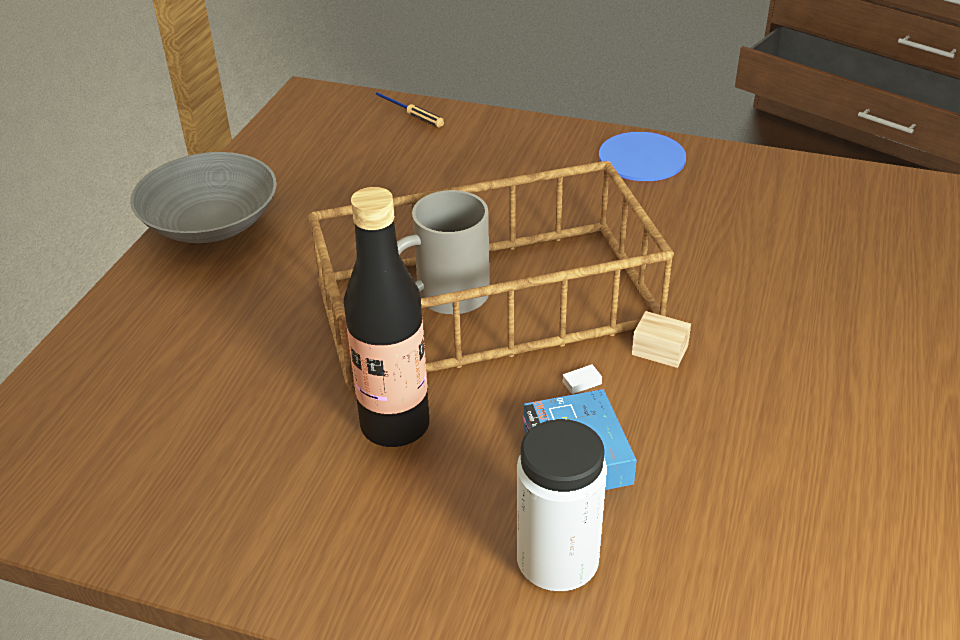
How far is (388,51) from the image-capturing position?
3.455m

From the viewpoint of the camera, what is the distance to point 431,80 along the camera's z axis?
3304 mm

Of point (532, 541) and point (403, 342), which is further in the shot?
point (403, 342)

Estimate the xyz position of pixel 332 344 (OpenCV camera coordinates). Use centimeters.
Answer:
(-13.8, 2.3, 100.5)

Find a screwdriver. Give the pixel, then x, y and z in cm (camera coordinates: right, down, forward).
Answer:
(418, 112), at (-7.4, -25.1, 130.4)

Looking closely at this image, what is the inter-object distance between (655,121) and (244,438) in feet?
7.820

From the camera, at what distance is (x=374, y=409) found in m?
0.879

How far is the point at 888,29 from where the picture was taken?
8.997 ft

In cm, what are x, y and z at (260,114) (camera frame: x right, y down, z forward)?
(-27.1, -25.4, 133.0)

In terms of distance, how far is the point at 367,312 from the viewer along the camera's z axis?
2.669 feet

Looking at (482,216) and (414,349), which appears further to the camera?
(482,216)

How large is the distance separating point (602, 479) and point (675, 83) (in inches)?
106.48

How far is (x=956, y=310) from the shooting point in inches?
40.29

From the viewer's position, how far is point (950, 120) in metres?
2.586

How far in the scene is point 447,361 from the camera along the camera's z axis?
38.18 inches

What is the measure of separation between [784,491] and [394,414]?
0.319 m

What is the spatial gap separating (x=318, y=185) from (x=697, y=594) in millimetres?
644

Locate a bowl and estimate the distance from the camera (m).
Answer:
(204, 196), 1.185 m

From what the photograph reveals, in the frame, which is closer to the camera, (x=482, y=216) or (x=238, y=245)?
(x=482, y=216)
